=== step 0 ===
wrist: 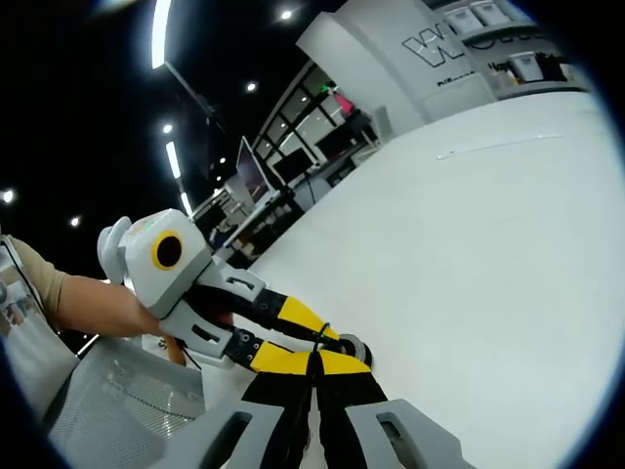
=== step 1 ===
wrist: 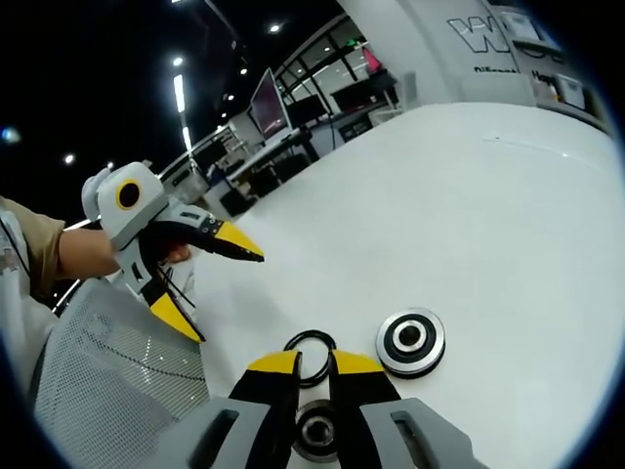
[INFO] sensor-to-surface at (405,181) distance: 271 mm
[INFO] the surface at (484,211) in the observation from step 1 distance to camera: 156 mm
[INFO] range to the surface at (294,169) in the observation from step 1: 2337 mm
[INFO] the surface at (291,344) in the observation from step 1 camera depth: 156 mm
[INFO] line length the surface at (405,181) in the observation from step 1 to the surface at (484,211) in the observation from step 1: 136 mm
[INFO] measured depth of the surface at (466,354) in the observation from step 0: 85 mm
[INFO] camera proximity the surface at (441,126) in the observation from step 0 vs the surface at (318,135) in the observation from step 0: The surface at (441,126) in the observation from step 0
